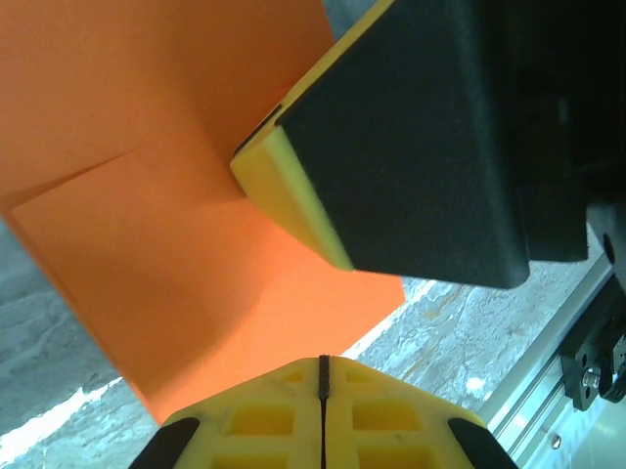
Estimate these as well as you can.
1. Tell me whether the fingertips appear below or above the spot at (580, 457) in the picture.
Above
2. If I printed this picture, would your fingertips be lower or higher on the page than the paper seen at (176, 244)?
Lower
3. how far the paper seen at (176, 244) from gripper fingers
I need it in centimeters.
Around 5.1 centimeters
